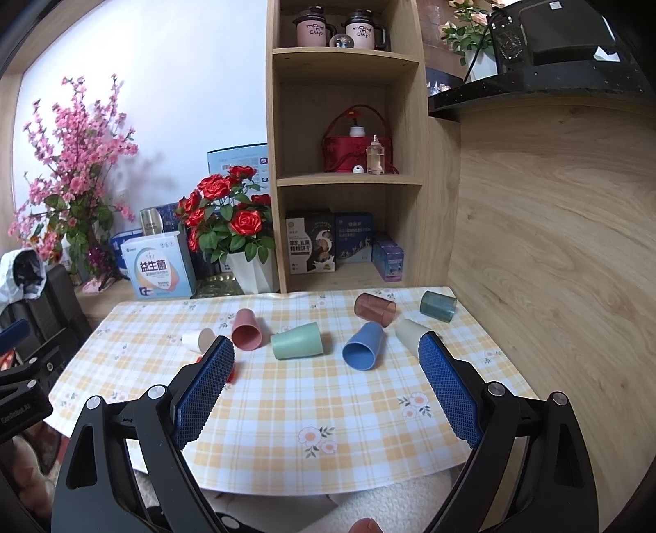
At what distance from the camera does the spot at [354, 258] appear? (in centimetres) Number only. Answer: 104.5
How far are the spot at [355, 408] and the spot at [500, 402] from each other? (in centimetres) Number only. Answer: 40.8
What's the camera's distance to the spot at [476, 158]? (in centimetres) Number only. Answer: 55.1
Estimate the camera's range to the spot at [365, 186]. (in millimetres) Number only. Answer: 990
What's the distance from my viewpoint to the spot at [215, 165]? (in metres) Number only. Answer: 0.841
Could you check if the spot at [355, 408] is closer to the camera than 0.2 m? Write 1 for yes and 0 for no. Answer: 0
